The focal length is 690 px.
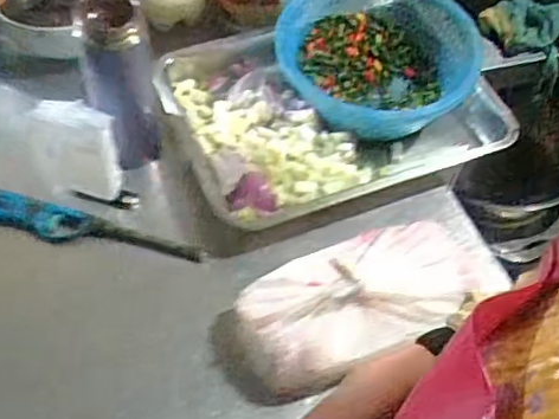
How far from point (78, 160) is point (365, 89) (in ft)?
1.280

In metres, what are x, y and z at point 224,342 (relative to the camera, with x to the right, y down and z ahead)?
(-0.056, 0.136, 0.703)

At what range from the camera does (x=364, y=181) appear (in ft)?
2.663

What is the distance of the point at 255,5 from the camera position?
38.11 inches

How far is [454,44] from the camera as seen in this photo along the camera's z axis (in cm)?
100.2

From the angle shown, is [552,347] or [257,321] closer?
[552,347]

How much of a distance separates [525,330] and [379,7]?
753mm

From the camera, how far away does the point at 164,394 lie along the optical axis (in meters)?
0.684

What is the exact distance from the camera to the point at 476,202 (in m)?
1.432

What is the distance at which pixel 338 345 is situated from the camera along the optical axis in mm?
648

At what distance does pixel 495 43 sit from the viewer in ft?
3.404

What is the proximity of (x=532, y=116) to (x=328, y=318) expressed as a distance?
649 millimetres

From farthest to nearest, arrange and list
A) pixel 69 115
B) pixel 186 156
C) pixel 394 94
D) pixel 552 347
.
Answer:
pixel 394 94 → pixel 186 156 → pixel 69 115 → pixel 552 347

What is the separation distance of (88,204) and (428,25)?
55.4 cm

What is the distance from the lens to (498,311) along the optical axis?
1.021 feet

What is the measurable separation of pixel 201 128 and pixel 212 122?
0.051 ft

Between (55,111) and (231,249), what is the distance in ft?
0.796

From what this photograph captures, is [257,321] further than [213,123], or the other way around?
[213,123]

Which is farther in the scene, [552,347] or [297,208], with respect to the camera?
[297,208]

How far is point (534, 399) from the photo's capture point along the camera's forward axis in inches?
10.60

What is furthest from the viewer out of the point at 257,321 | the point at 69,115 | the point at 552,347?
the point at 69,115

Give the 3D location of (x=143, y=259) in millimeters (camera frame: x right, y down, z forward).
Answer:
(-156, 58, 789)

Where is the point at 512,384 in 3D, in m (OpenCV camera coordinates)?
(0.095, 0.072, 0.283)
